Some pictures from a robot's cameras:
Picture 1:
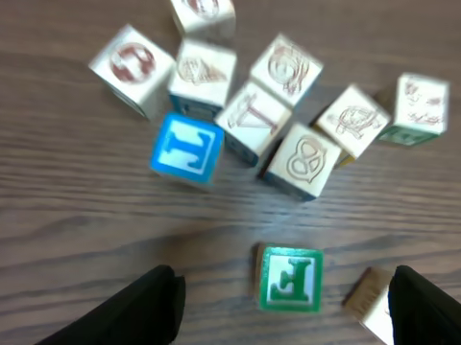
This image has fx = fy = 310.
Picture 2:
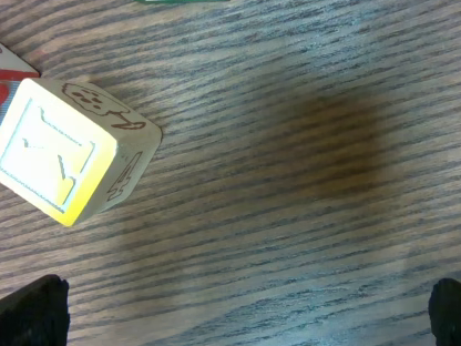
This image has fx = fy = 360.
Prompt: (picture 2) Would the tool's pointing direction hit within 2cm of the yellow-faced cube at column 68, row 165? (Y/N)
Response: N

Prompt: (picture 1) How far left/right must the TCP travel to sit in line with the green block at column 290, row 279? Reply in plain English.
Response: 0.8cm to the right, approximately.

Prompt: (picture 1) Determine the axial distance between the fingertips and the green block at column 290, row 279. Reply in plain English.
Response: The green block at column 290, row 279 is 4.1cm ahead.

